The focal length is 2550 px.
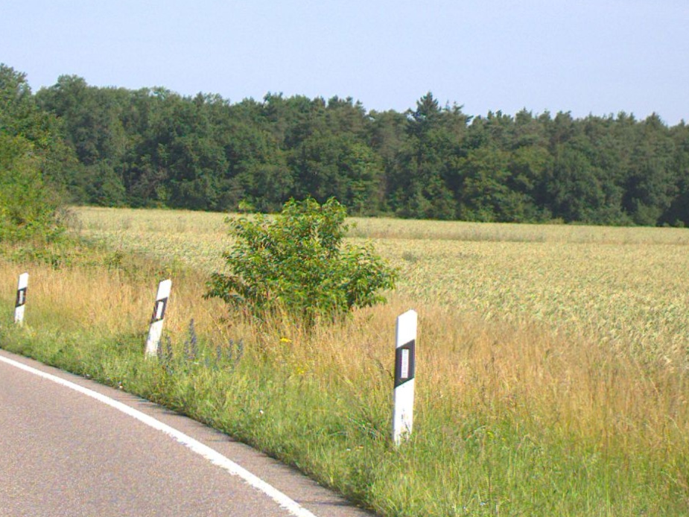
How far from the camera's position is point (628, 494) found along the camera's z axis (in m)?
13.3

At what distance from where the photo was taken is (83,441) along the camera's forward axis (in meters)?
17.5

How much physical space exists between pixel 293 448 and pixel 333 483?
1696 millimetres

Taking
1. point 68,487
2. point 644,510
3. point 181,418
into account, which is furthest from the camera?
point 181,418

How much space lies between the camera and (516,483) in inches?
515

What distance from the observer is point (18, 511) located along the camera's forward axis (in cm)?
1328

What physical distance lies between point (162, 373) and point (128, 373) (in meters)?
1.21

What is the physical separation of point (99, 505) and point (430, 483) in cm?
207

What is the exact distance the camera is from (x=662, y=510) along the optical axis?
41.2 ft

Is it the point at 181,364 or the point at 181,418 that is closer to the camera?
the point at 181,418

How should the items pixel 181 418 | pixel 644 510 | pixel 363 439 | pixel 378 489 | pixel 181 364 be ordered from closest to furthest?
1. pixel 644 510
2. pixel 378 489
3. pixel 363 439
4. pixel 181 418
5. pixel 181 364

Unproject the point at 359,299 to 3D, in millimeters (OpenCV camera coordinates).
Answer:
(169, 457, 28823)

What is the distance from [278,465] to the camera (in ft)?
51.7

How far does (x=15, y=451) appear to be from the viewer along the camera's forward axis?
662 inches

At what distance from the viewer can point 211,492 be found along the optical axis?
14276 millimetres

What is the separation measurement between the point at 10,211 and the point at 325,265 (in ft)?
138

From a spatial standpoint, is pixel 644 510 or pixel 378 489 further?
pixel 378 489

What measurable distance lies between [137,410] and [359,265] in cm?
876

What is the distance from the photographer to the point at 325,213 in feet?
96.4

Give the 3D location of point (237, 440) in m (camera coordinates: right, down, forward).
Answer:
(-0.73, 1.25, 17.60)

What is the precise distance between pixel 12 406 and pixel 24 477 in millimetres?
5524

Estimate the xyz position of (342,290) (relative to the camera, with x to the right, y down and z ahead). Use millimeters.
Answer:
(-22, 366, 28822)
